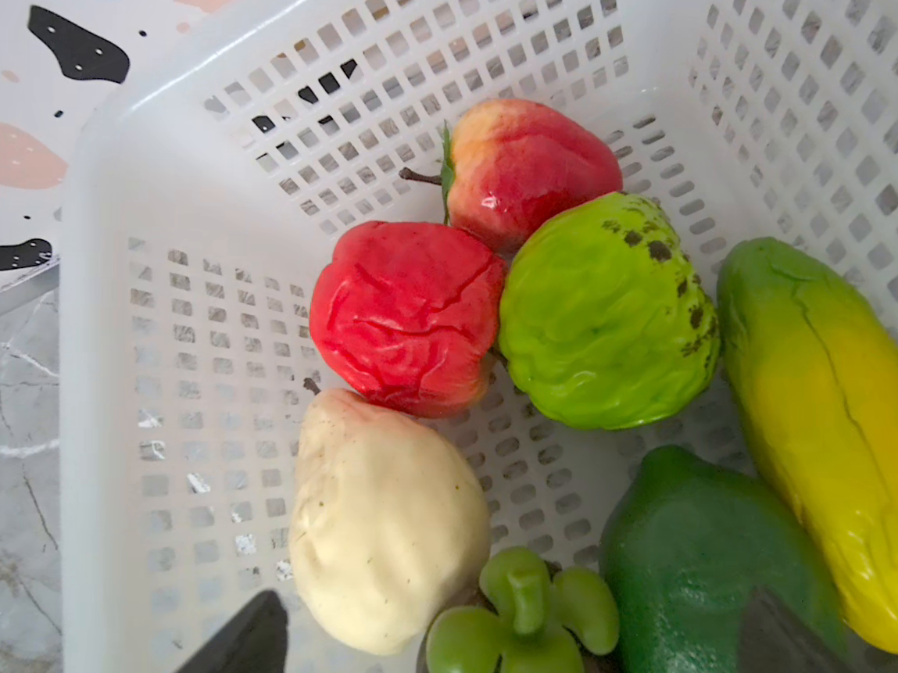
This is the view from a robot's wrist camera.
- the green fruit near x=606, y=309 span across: 65 millimetres.
